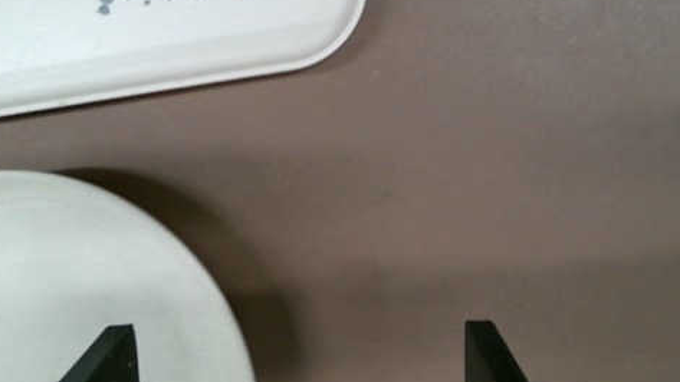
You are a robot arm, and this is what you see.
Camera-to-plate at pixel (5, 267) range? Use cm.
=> 24.7 centimetres
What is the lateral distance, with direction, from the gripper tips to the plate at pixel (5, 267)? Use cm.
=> 13.8 centimetres left
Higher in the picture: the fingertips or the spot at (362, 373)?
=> the fingertips
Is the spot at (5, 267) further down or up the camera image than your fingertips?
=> up
